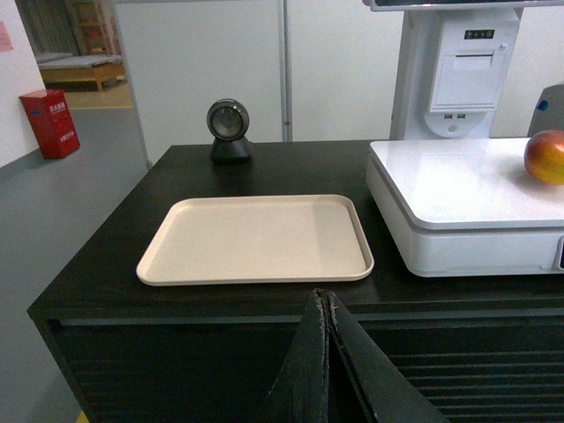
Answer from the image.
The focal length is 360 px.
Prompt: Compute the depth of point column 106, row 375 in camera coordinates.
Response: 45.8 centimetres

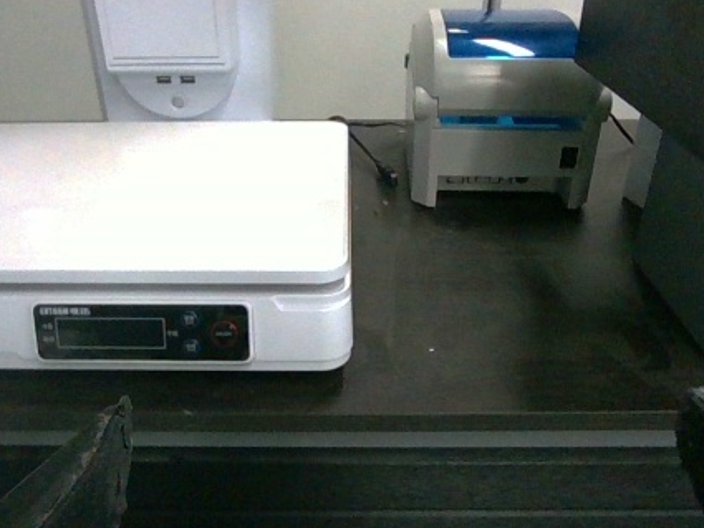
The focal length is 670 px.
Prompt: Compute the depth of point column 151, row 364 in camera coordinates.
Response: 40.7 centimetres

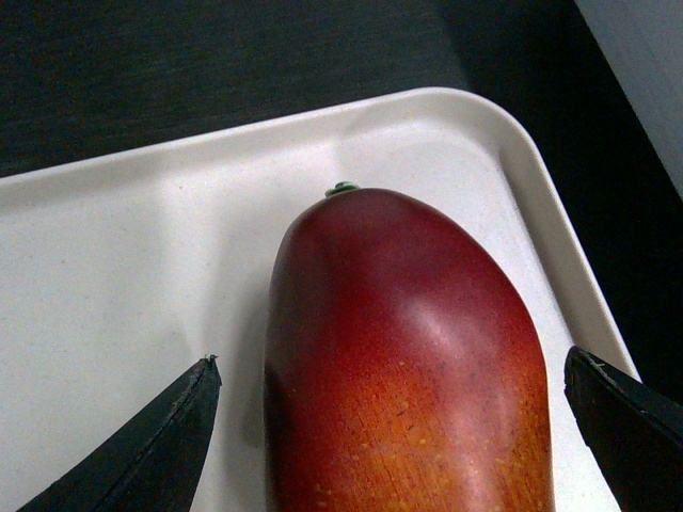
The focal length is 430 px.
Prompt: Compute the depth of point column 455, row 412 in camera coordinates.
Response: 7.5 centimetres

